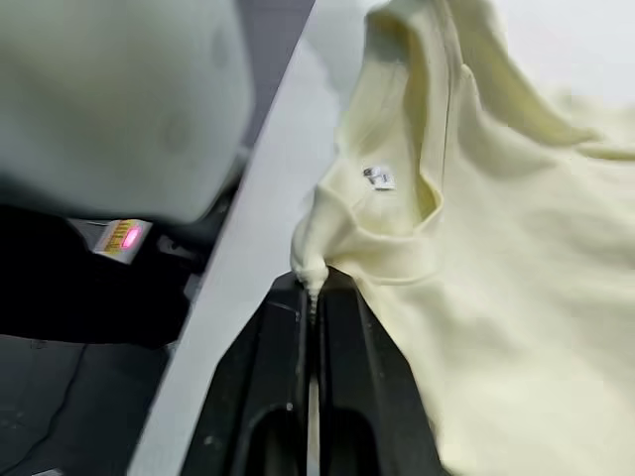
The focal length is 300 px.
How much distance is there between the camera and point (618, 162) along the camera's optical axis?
191mm

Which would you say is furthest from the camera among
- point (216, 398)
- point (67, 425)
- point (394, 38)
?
point (67, 425)

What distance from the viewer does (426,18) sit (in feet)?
0.540

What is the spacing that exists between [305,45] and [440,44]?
6.27 inches

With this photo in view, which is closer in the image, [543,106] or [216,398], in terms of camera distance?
[216,398]

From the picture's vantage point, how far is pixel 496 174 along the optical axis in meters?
0.181

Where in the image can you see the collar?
(397, 239)

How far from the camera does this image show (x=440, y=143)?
0.573ft

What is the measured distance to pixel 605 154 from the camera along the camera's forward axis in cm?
19.0

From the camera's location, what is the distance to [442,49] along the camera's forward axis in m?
0.172

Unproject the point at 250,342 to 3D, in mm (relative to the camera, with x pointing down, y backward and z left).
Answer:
(18, -63, 14)

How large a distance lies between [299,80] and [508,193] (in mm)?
199

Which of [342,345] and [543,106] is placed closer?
[342,345]

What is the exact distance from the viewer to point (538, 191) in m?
0.177

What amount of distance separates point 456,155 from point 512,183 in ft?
0.120

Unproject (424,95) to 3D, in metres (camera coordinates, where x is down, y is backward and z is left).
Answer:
(-0.089, -0.170, -0.060)

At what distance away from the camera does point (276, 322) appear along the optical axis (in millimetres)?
66

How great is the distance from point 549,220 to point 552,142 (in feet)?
0.191
